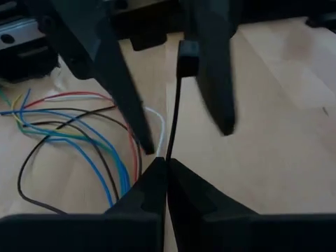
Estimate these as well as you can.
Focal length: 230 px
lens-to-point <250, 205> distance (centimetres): 16.2
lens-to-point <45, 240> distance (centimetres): 3.3
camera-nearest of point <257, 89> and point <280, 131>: point <280, 131>
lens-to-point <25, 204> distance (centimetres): 17.3
